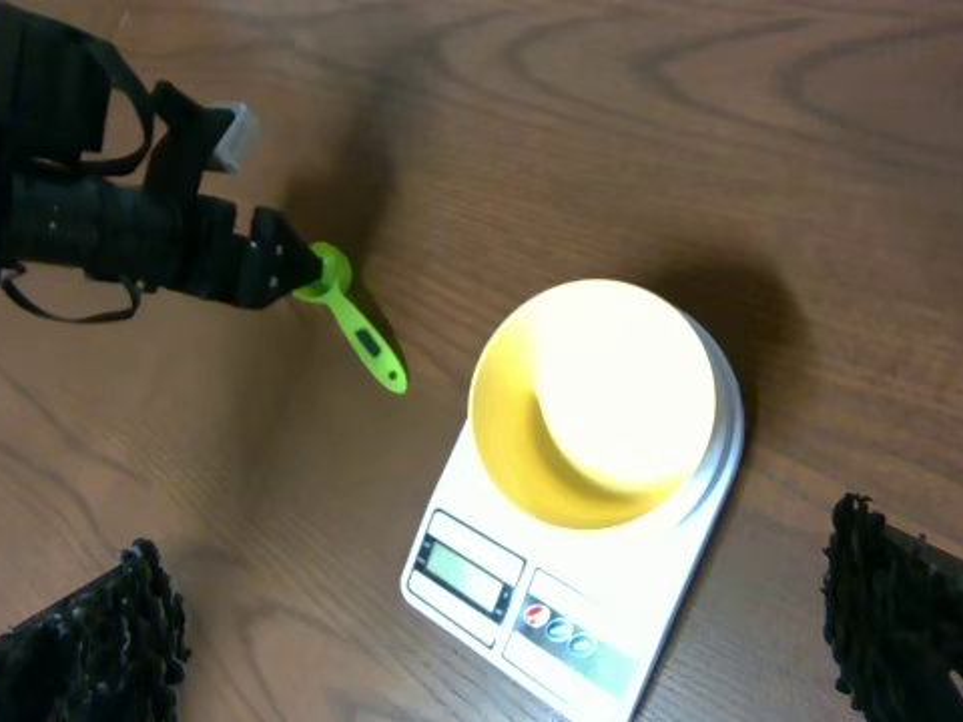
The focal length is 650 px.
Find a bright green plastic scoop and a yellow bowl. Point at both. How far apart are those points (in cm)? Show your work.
Bright green plastic scoop: at (324, 291), depth: about 48.3 cm
Yellow bowl: at (592, 390), depth: about 34.2 cm
Difference in the image plane: about 18.7 cm
Depth difference = 48.3 - 34.2 = 14.1 cm
Total distance = sqrt(difference in the image plane^2 + depth difference^2) = sqrt(18.7^2 + 14.1^2) = 23.4 cm
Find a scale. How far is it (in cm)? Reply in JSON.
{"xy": [556, 598], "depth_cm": 34.7}
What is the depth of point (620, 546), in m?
0.34
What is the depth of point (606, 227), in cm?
41.3
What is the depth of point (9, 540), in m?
0.64
